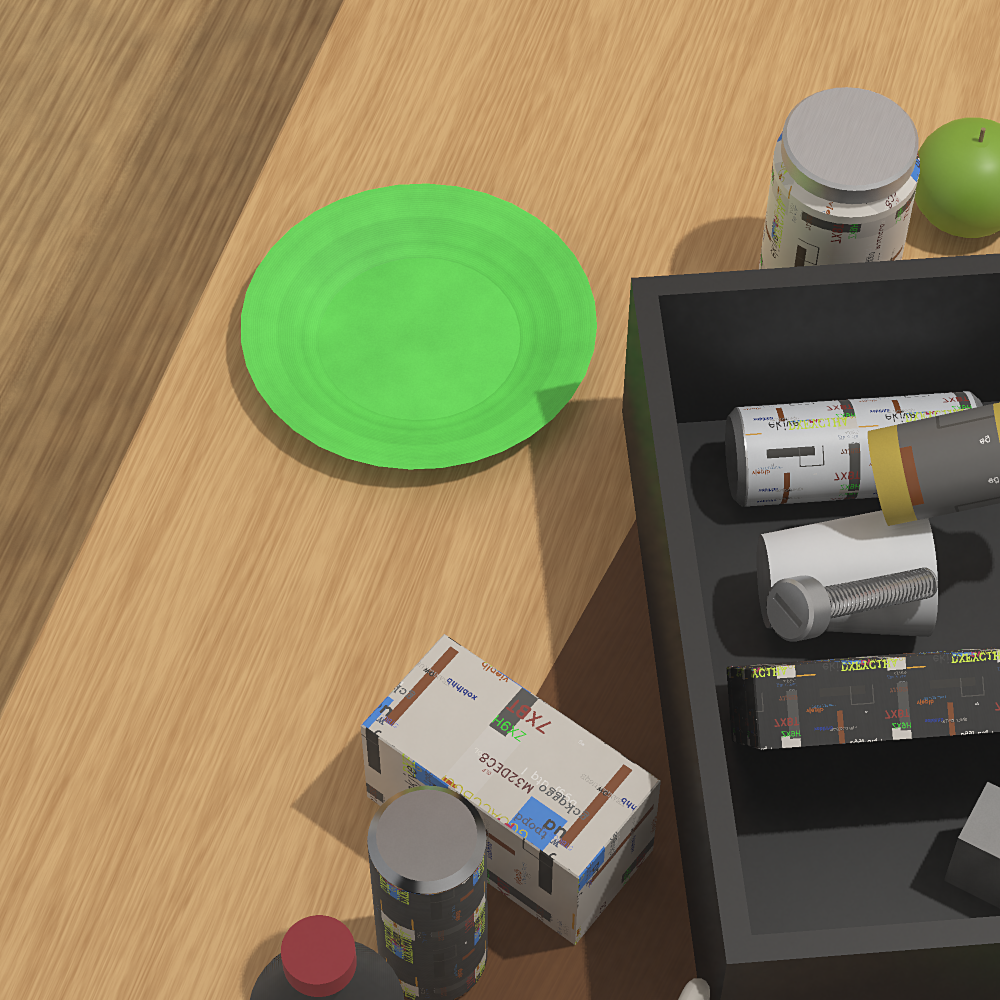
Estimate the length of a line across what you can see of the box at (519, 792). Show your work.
True span ≈ 15.0 cm
Endpoints: (386, 697), (632, 873)
Span in pixels = sqrt((632 - 386)^2 + (873 - 697)^2) = 302 px
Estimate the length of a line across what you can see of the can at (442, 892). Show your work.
True span ≈ 5.1 cm
Endpoints: (372, 893), (486, 892)
Span in pixels = sqrt((486 - 372)^2 + (893 - 892)^2) = 114 px
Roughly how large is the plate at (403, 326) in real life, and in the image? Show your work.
True span ≈ 19.8 cm
Endpoints: (241, 326), (596, 326)
Span in pixels = 596 - 241 = 355 px
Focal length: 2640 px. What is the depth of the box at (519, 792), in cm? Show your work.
Depth = focal length * true span / span in pixels = 2640 * 15.0 / 302 = 131.1 cm
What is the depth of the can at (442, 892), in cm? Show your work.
Depth = focal length * true span / span in pixels = 2640 * 5.1 / 114 = 118.1 cm
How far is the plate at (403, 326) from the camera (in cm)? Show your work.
Depth = focal length * true span / span in pixels = 2640 * 19.8 / 355 = 147.2 cm
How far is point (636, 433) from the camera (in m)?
1.387
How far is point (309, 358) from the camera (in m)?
1.471
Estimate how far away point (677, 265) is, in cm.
151.6
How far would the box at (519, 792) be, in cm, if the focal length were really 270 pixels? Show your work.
Depth = focal length * true span / span in pixels = 270 * 15.0 / 302 = 13.4 cm
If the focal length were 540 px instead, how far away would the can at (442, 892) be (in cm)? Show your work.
Depth = focal length * true span / span in pixels = 540 * 5.1 / 114 = 24.2 cm
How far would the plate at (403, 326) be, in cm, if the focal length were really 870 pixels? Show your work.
Depth = focal length * true span / span in pixels = 870 * 19.8 / 355 = 48.5 cm
